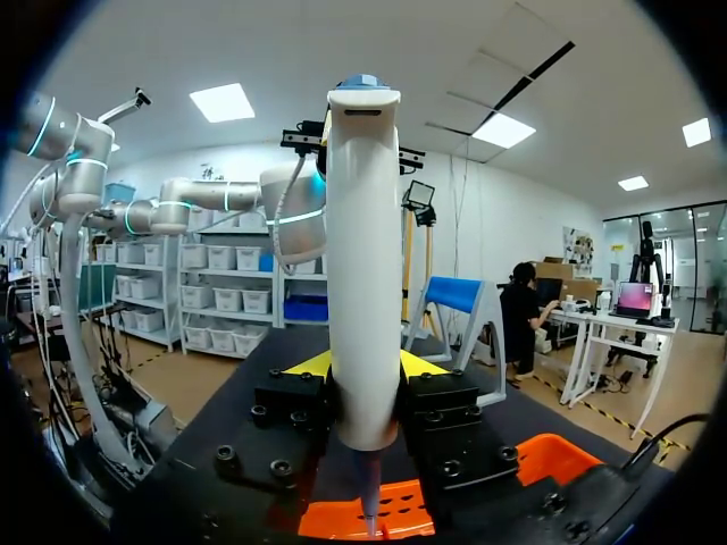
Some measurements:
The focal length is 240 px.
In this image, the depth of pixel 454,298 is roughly 0.50 metres.
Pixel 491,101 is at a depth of 1.65 metres.
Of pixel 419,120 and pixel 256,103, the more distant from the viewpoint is pixel 419,120.
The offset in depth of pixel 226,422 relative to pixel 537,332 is -2.15 metres.
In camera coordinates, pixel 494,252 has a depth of 3.00 metres.
